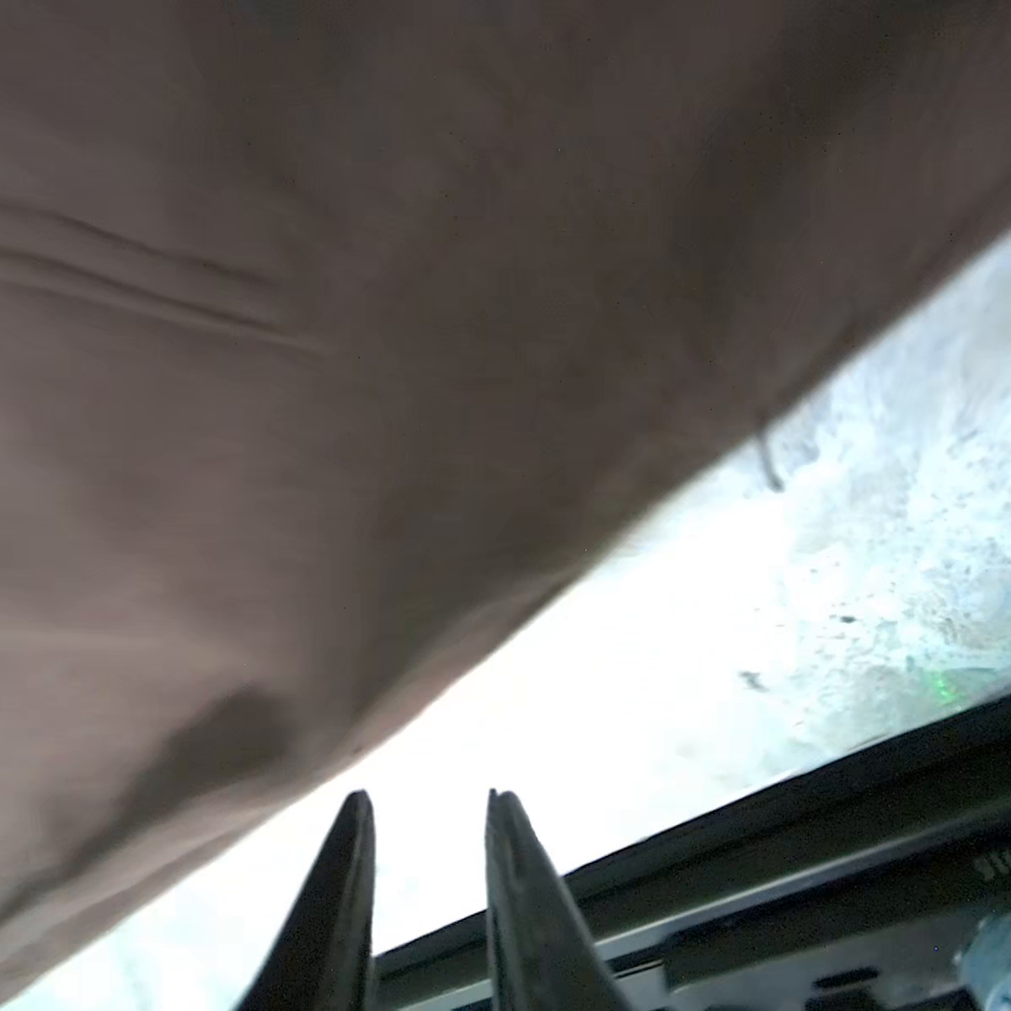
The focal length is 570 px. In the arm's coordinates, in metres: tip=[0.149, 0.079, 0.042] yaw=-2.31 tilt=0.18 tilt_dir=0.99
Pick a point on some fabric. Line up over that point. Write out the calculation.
Fabric: pixel (161, 349)
Spot straight below the gripper: (449, 663)
Error right in the picture ≈ -0.050 m
Error up in the picture ≈ 0.065 m
Picture right, in the arm's axes = (cos(yaw), sin(yaw)) = (cos(-2.31), sin(-2.31)) = (-0.674, -0.739)
Picture up, in the arm's axes = (-sin(yaw), cos(yaw)) = (0.739, -0.674)
Move = error right × picture right + error up × picture up = -0.050 × (-0.674, -0.739) + 0.065 × (0.739, -0.674) = (0.082, -0.007) m
New position = tip + move = (0.149, 0.079) + (0.082, -0.007) = (0.231, 0.072) m
Distance to move = √(0.082² + (-0.007)²) = 0.082 m
Already lined up (within 0.02 m)? 0.082 ≥ 0.02, so no
